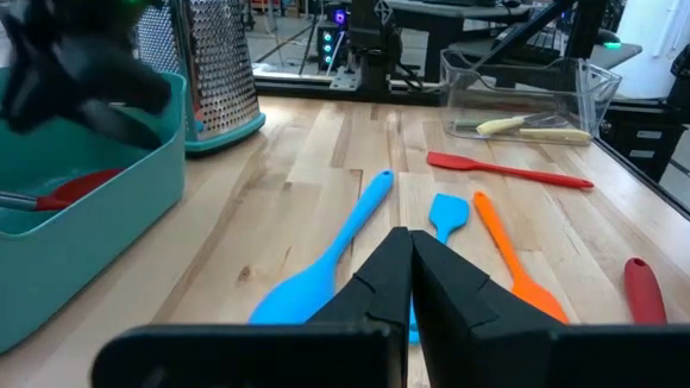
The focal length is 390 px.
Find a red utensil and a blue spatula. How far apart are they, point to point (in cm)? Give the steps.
Red utensil: at (641, 286), depth: about 30.0 cm
Blue spatula: at (449, 213), depth: about 39.8 cm
Gap across the image: about 14.2 cm
Depth gap = 39.8 - 30.0 = 9.8 cm
Distance = sqrt(gap across the image^2 + depth gap^2) = sqrt(14.2^2 + 9.8^2) = 17.3 cm
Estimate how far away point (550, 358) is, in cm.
3.7
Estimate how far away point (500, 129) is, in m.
0.608
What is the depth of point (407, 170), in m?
0.487
